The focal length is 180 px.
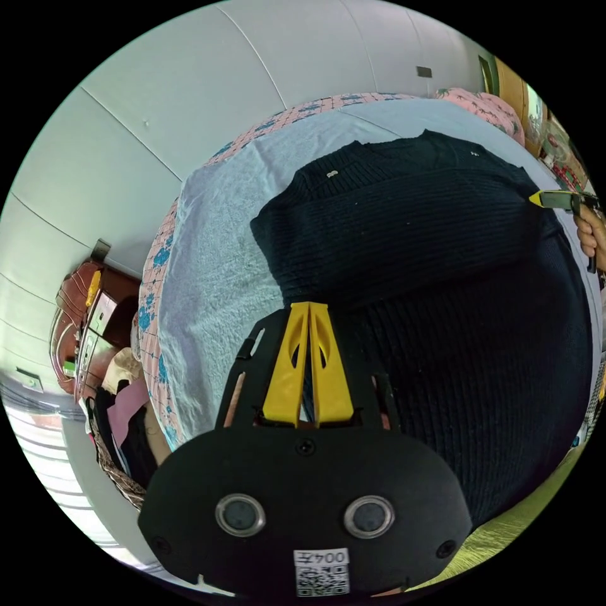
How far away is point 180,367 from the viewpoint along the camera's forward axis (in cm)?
22.0

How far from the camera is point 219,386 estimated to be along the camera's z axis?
0.669 ft

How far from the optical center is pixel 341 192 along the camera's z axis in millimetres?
219

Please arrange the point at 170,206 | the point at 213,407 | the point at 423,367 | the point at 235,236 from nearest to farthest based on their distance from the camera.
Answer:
the point at 423,367 < the point at 213,407 < the point at 235,236 < the point at 170,206

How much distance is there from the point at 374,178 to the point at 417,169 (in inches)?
3.16

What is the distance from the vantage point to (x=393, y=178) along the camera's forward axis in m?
0.198

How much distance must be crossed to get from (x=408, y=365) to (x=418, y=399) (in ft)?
0.115

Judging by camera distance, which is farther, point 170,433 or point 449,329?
point 170,433

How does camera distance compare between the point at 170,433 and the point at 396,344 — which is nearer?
the point at 396,344

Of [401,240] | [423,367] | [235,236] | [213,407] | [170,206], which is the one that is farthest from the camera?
[170,206]

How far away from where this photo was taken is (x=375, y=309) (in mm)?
163

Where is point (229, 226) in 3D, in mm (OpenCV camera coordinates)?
(-136, -145, 285)

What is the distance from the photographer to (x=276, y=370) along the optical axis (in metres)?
0.076

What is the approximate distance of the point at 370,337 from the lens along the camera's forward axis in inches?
6.26

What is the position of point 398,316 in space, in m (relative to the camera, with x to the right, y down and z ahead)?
(0.088, 0.009, 0.156)

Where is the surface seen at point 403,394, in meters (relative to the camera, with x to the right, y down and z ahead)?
(0.089, 0.078, 0.136)

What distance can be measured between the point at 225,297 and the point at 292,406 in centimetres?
21.1

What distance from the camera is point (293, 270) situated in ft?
0.630

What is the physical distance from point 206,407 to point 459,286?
13.23 inches

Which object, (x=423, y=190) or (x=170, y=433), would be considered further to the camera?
(x=170, y=433)

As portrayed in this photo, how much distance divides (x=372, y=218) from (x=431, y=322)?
5.10 inches

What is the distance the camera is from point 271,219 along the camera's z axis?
0.740 ft

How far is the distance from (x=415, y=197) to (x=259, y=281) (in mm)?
228
